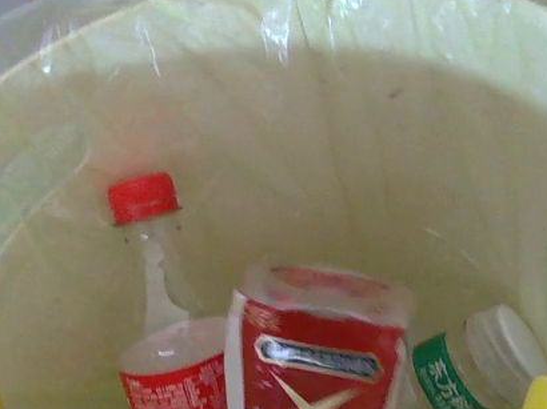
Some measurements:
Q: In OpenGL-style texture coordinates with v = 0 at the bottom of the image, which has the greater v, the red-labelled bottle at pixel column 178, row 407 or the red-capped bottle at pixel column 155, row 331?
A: the red-capped bottle
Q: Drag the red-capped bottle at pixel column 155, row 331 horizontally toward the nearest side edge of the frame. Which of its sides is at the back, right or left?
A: right
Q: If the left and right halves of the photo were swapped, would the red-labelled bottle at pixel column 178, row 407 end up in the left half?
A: no
